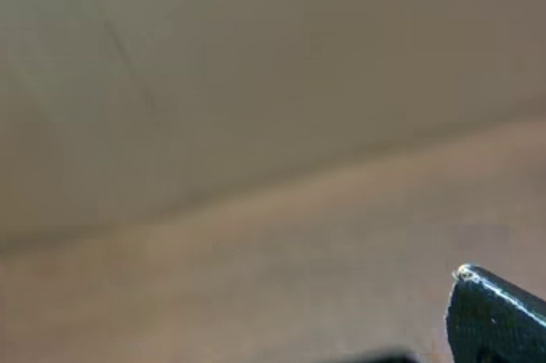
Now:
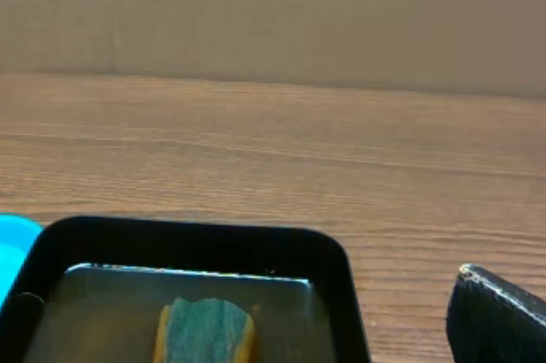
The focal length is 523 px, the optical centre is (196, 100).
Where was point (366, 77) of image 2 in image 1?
[395, 139]
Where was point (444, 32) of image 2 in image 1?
[444, 91]
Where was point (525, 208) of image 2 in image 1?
[542, 251]
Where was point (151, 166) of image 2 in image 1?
[268, 296]
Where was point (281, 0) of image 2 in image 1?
[309, 115]
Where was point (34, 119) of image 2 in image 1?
[167, 275]
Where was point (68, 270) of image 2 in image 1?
out of view
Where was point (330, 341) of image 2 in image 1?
out of view
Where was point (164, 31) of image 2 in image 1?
[228, 163]
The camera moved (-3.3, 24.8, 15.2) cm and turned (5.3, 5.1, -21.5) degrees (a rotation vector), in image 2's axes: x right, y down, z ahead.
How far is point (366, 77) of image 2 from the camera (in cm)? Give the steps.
Same point in image 1: (395, 139)
Lens distortion: small
Without the rotation = (395, 139) rotated by (-5.3, -5.1, 21.5) degrees = (311, 247)
Disparity in y = 247 - 77 = 170 px
Pixels from centre = 247 - 100 = 147 px
Depth = (focal length * move down - pixels from centre * move ahead) / disparity = (523 * 24.8 - 147 * 15.2) / 170 = (12970.4 - 2234.4) / 170 = 10736 / 170 = 63.2 cm
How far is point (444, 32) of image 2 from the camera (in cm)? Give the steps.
Same point in image 1: (444, 91)
Lens distortion: small
Without the rotation = (444, 91) rotated by (-5.3, -5.1, 21.5) degrees = (370, 219)
Disparity in y = 219 - 32 = 187 px
Pixels from centre = 219 - 100 = 119 px
Depth = (focal length * move down - pixels from centre * move ahead) / disparity = (523 * 24.8 - 119 * 15.2) / 187 = (12970.4 - 1808.8) / 187 = 11161.6 / 187 = 59.7 cm
